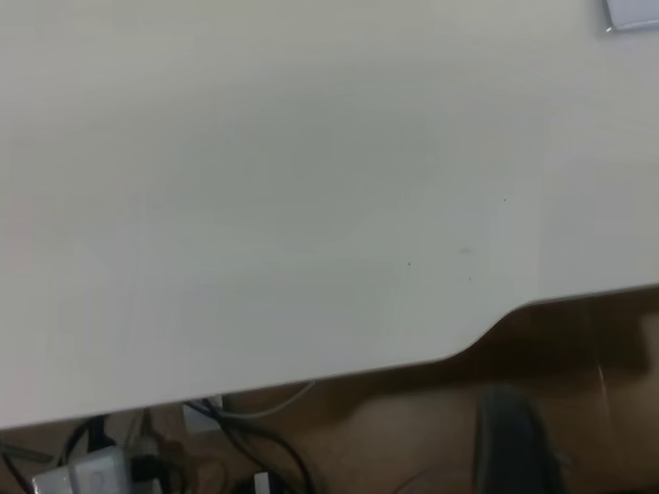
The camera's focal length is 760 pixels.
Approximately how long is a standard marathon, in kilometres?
About 42.2 kilometres
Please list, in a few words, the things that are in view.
Pale tabletop, brown floor, cables, white box-like object, blurry dark object, silvery object corner
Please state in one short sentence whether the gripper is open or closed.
It cannot be determined from this photo, as no gripper jaws can be clearly identified.
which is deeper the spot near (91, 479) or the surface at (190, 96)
spot near (91, 479)
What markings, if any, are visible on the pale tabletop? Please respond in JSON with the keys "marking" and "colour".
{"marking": "a few tiny specks", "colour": "dark"}
